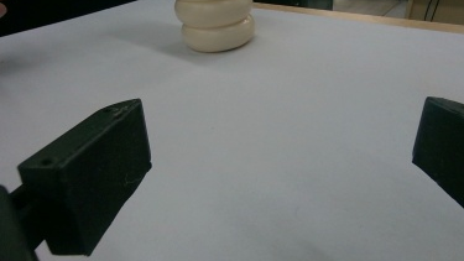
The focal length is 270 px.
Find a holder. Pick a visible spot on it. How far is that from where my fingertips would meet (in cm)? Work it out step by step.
Where the fingertips would meet: pixel (282, 133), depth ≈ 11.2 cm
Holder: pixel (212, 11), depth ≈ 32.2 cm
Forward = object depth - fingertip depth = 32.2 - 11.2 = 21.0 cm
Right of the fingertips ≈ -6.8 cm
Down from the fingertips ≈ -13.0 cm
Distance = sqrt(forward^2 + right^2 + down^2) = sqrt(21.0^2 + (-6.8)^2 + (-13.0)^2) = 25.6 cm
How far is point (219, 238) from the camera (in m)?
0.148
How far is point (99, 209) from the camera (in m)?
0.065
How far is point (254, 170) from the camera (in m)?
0.186
